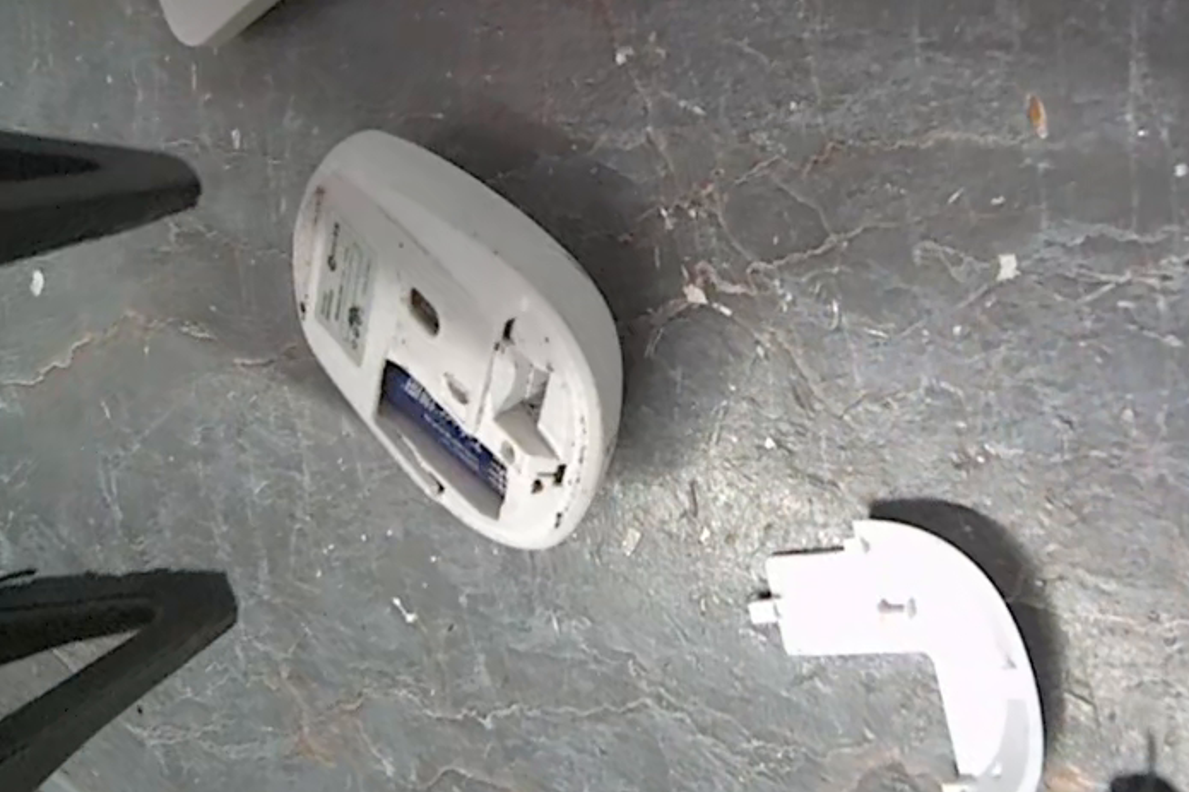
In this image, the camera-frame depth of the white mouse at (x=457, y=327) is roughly 24 cm.
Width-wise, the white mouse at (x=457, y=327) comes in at 6 cm.
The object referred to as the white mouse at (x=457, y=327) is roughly 9 cm long.
